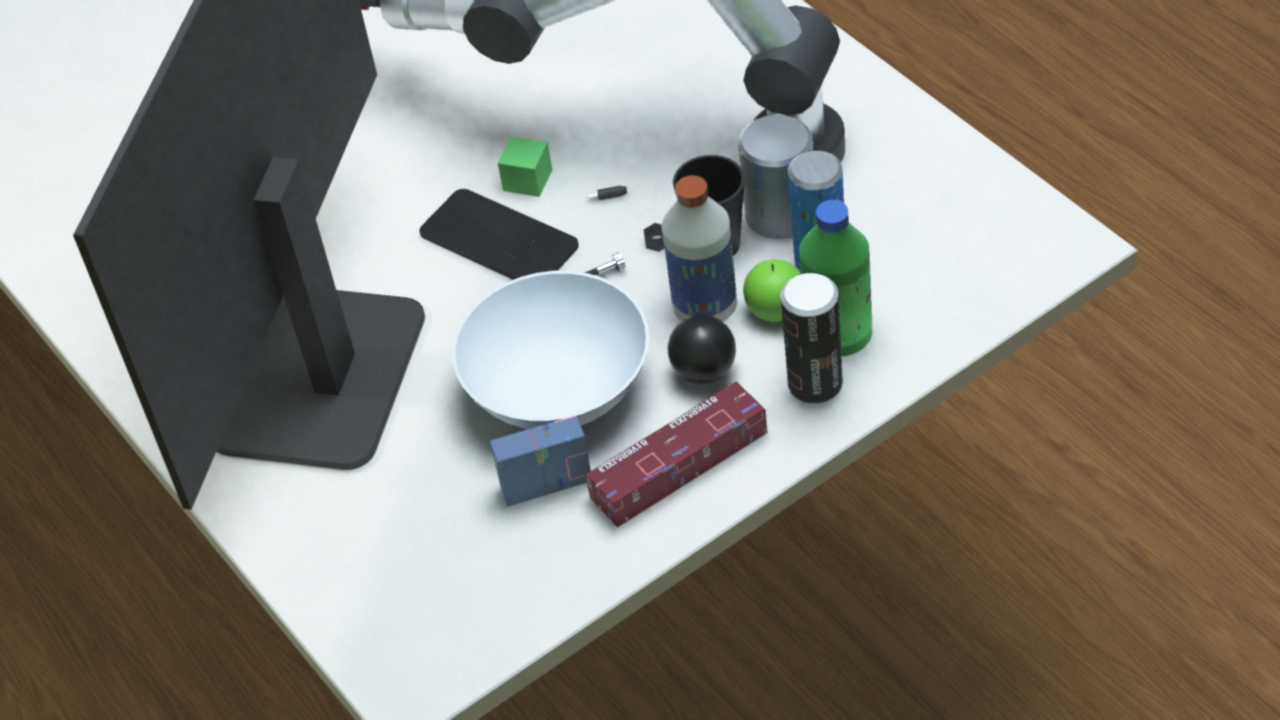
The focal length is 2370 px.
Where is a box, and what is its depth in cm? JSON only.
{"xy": [676, 453], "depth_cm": 219.6}
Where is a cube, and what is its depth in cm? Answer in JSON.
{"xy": [525, 166], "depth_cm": 245.8}
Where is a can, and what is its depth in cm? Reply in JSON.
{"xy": [770, 171], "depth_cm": 233.5}
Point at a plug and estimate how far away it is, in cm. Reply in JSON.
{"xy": [609, 193], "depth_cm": 246.5}
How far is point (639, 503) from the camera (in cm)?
218.9
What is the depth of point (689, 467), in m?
2.203
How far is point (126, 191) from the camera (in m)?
1.870
